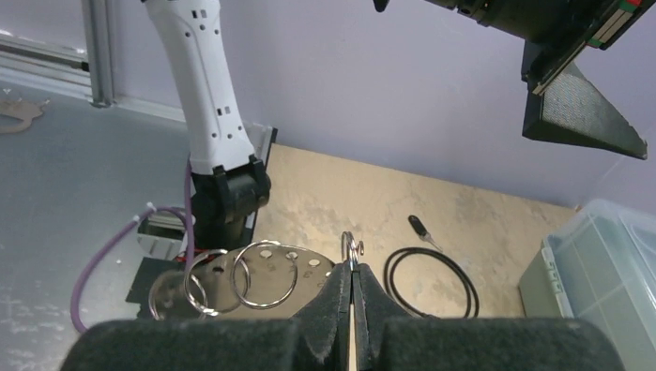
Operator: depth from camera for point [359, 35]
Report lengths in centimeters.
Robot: 68.0
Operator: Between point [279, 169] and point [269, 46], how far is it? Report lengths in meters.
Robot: 0.213
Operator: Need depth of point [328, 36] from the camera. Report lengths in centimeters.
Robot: 68.2
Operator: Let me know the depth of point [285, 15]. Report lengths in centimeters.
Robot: 66.2
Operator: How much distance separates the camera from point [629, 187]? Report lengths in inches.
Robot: 32.1
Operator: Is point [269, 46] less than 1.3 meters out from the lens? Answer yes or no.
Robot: Yes.
